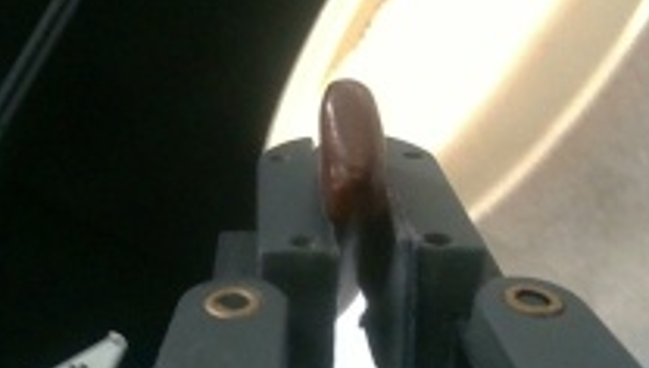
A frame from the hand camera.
the spot at pixel (572, 132) to the spoon at (347, 148) straight line - 0.081 m
camera depth of the spoon at (347, 148) - 0.092 m
the spot at pixel (110, 95) distance from lens - 1.190 m
camera range to the spot at pixel (550, 366) - 0.063 m
